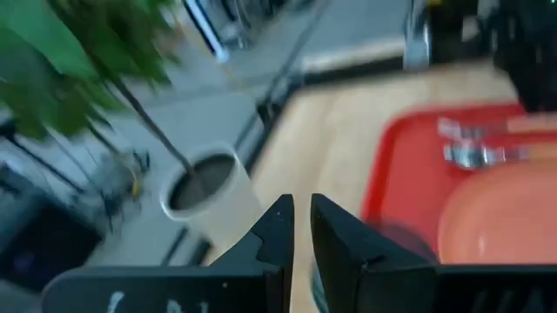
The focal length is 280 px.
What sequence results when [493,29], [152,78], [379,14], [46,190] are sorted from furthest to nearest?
[379,14]
[46,190]
[493,29]
[152,78]

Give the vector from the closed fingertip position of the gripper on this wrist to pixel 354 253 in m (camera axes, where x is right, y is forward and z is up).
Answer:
(0.007, -0.046, -0.002)

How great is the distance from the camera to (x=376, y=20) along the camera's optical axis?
2824 millimetres

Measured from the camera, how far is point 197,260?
469mm

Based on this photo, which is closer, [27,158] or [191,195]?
[191,195]

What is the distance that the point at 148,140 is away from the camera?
10.187ft

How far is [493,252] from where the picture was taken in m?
0.31

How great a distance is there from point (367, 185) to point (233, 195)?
0.22 m

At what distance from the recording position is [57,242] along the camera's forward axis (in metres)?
1.91

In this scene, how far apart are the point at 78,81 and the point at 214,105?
291.4 cm

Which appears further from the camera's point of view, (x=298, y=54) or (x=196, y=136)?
(x=298, y=54)

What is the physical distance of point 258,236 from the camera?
0.231ft

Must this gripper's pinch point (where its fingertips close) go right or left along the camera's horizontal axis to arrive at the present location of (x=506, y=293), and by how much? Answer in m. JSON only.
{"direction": "right", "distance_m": 0.018}

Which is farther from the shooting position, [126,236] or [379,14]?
[379,14]

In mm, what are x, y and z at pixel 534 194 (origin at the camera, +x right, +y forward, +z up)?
(306, 336, -42)

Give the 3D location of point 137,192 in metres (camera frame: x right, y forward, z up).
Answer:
(-1.241, 2.421, -0.287)

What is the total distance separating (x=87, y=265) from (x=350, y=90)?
2.28m

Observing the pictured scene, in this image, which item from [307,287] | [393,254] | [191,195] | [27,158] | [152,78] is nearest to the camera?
[393,254]

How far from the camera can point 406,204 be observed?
1.313 feet

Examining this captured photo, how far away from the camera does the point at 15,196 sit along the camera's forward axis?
6.461ft

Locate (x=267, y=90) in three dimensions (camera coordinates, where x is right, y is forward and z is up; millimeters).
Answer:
(-128, 2749, 669)

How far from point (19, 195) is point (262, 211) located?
7.806ft

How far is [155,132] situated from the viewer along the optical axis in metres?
0.35

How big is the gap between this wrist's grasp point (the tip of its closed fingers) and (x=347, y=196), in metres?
0.36

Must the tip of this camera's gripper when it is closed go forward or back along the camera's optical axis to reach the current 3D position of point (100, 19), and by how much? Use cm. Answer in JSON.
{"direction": "forward", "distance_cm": 9.5}

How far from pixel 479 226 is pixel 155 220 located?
211.3cm

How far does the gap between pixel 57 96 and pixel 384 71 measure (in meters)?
0.60
